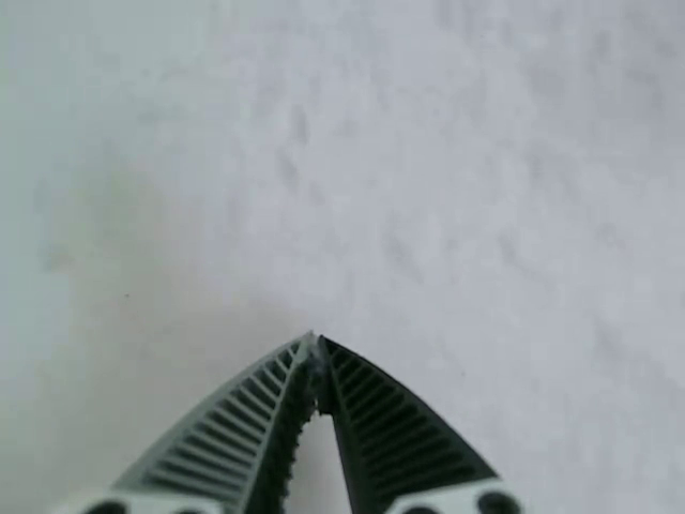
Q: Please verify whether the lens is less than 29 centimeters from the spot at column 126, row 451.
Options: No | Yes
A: Yes
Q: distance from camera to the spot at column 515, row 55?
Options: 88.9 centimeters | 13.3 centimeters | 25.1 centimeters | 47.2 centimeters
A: 13.3 centimeters
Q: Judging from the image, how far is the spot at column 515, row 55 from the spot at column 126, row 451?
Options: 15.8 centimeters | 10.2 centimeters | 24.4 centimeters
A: 15.8 centimeters
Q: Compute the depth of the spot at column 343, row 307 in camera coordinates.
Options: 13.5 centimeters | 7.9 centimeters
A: 13.5 centimeters
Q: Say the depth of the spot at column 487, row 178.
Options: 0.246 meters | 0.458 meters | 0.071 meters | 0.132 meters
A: 0.132 meters
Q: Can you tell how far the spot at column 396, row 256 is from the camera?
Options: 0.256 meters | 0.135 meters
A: 0.135 meters
